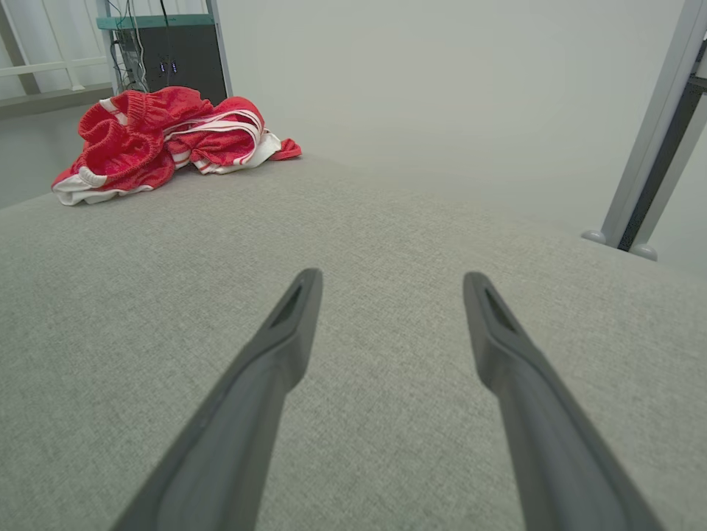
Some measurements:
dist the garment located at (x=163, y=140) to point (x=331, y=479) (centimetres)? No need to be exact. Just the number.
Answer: 41
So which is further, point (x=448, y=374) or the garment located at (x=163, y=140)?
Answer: garment located at (x=163, y=140)
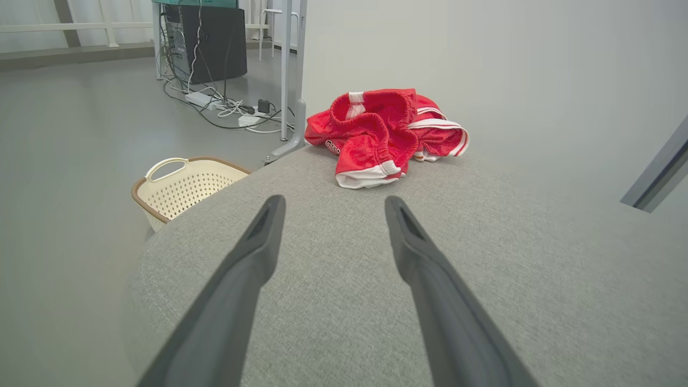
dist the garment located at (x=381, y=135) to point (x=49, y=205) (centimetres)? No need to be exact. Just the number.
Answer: 122
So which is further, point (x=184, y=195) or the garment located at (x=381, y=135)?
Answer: point (x=184, y=195)
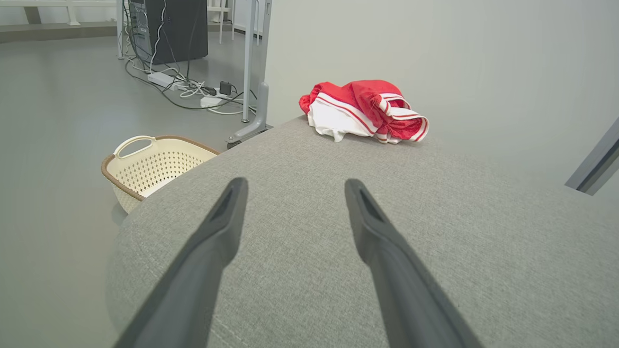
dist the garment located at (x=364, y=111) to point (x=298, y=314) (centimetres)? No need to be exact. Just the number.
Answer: 31
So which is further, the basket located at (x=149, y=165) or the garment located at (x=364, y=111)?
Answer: basket
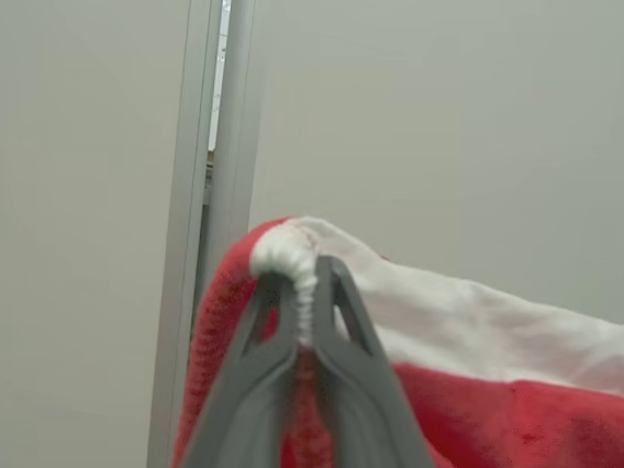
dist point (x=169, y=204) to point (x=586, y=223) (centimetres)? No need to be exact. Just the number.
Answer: 60
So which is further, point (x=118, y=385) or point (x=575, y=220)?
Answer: point (x=575, y=220)
